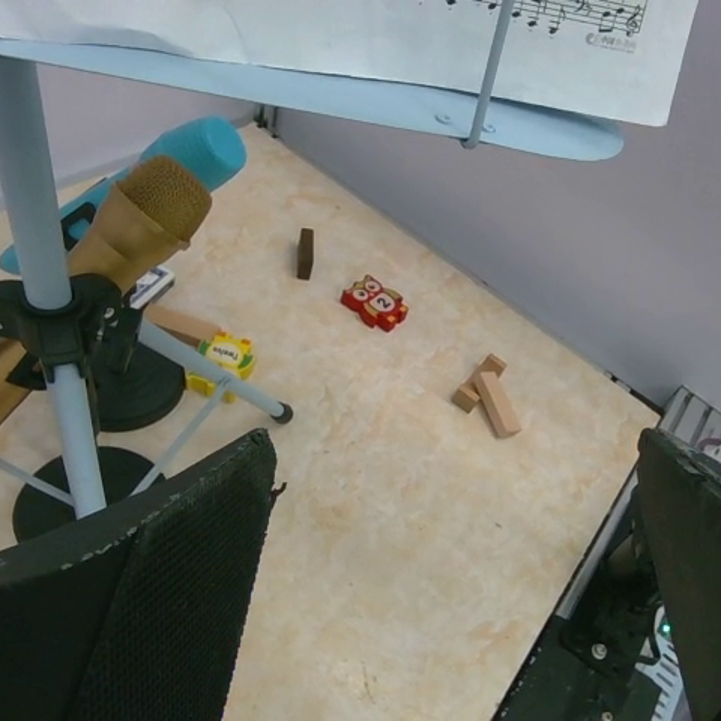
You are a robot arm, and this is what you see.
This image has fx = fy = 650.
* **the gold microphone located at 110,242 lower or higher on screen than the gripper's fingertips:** higher
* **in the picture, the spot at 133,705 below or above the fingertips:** below
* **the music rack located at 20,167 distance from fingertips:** 21 cm
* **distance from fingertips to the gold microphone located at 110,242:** 28 cm
